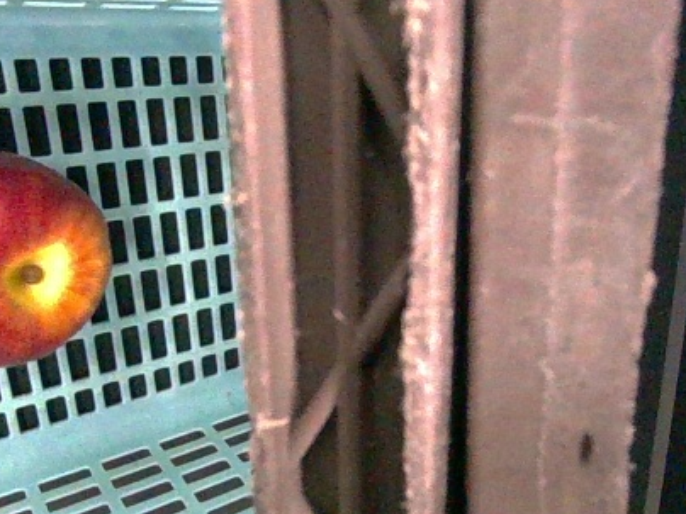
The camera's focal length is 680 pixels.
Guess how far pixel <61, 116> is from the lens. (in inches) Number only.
11.7
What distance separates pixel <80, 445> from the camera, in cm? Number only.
32.8
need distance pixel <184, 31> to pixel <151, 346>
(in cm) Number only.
15.1
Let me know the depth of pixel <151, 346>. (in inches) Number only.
13.4
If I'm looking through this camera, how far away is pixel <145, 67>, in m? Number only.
0.307
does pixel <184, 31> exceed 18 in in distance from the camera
No.
